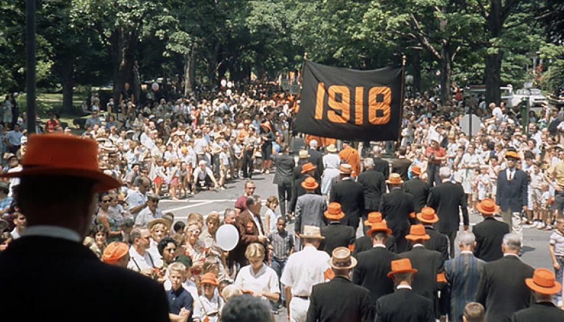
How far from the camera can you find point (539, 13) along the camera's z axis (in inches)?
1478

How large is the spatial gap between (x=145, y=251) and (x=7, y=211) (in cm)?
319

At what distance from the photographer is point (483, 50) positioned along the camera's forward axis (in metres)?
37.2

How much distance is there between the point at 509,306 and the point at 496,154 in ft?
43.7

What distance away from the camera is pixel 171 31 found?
128 feet

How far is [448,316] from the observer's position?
975cm

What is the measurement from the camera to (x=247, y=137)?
27.8 meters

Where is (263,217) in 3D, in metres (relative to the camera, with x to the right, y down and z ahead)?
(-0.44, 1.32, 20.42)

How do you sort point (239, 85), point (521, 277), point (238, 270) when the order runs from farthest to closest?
point (239, 85), point (238, 270), point (521, 277)

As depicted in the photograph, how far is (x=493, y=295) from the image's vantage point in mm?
8656

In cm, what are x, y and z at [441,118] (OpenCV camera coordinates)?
(567, -150, 3089)

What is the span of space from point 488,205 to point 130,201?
21.3 feet

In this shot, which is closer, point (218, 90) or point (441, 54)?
point (441, 54)

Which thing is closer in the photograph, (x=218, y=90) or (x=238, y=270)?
(x=238, y=270)

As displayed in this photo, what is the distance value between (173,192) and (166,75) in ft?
176

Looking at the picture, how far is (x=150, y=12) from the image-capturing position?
3803 centimetres

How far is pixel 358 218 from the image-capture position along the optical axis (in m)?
13.7

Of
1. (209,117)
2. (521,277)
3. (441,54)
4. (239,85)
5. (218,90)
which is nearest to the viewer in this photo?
(521,277)

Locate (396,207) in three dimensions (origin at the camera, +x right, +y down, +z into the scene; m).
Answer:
(1.69, 0.69, 12.76)

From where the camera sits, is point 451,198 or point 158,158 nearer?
point 451,198

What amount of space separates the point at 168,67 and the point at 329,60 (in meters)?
18.8

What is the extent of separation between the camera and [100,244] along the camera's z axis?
35.7ft

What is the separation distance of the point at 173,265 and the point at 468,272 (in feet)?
10.7
